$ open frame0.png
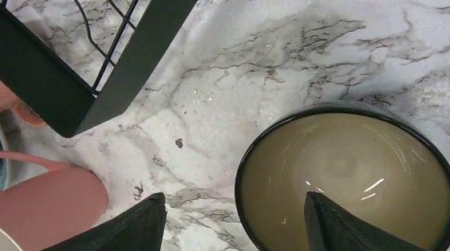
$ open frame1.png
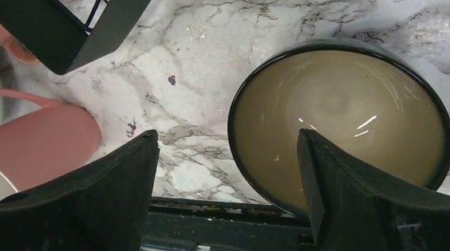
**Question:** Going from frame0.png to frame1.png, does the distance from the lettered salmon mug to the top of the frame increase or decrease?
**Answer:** Decrease

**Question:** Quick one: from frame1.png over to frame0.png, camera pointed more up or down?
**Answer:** Up

